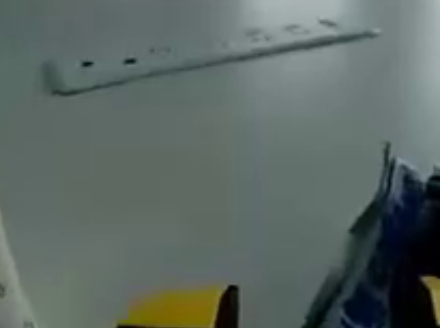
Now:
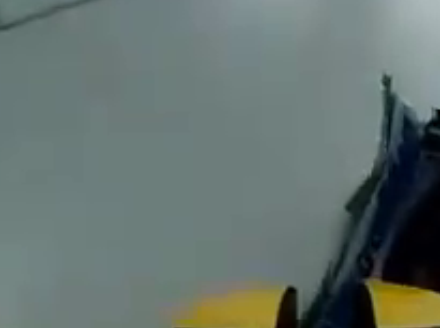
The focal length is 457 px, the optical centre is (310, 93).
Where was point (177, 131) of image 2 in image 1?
[222, 189]
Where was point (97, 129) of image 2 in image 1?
[153, 184]
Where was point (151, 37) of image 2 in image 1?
[197, 113]
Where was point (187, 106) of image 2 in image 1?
[231, 169]
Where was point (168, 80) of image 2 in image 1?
[214, 148]
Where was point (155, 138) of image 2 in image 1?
[204, 193]
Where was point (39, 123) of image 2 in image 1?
[100, 175]
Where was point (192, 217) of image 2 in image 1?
[236, 255]
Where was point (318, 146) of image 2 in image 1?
[344, 204]
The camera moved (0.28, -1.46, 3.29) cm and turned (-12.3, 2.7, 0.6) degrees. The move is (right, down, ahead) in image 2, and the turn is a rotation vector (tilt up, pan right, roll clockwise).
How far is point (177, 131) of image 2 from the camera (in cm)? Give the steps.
Same point in image 1: (222, 189)
Lens distortion: too large to triangulate
Estimated depth ≈ 17.2 cm
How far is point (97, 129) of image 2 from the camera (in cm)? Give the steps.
Same point in image 1: (153, 184)
Lens distortion: too large to triangulate
Estimated depth ≈ 16.6 cm
